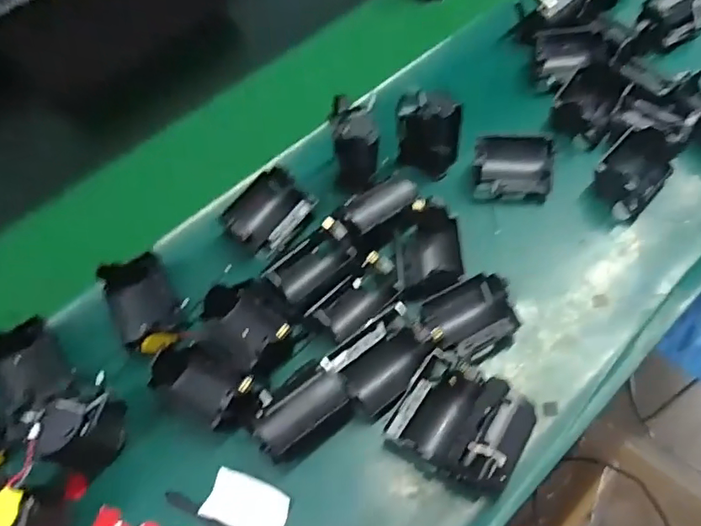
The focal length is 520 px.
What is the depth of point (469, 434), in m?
0.341
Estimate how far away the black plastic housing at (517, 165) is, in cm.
47.8
